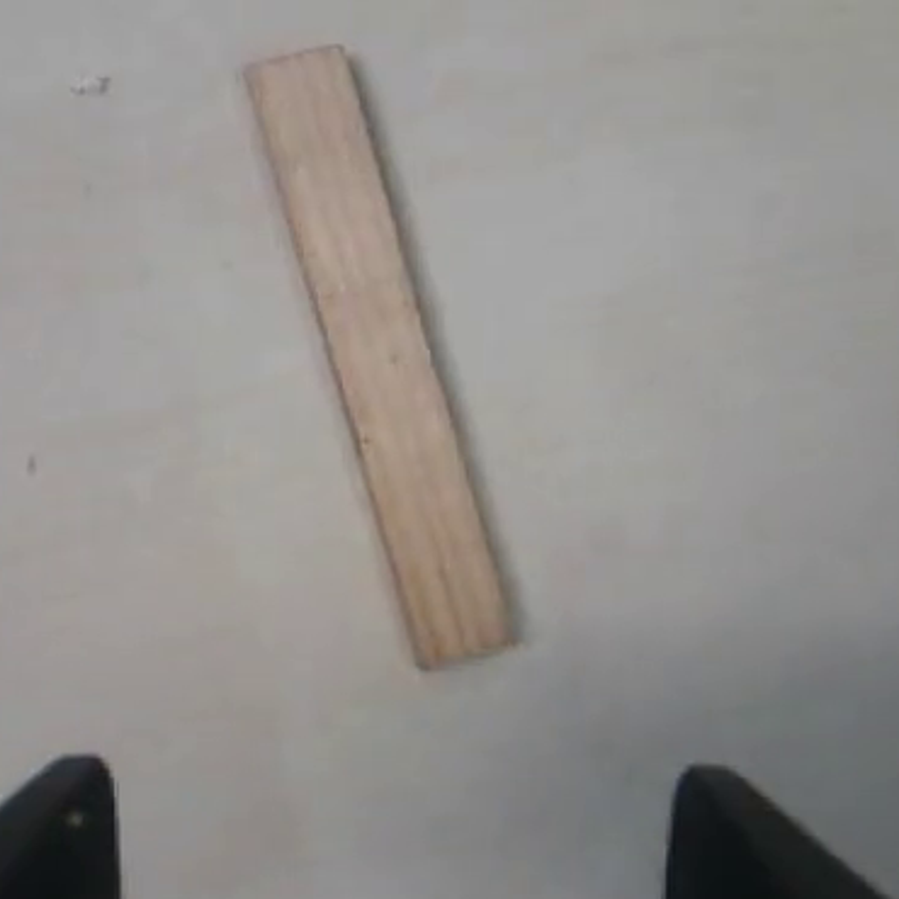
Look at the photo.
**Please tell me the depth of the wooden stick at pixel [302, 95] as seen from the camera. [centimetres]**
About 21.4 cm from the camera.

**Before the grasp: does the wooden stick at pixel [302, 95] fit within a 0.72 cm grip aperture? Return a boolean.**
false

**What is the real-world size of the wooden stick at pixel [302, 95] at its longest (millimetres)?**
112 mm or so.

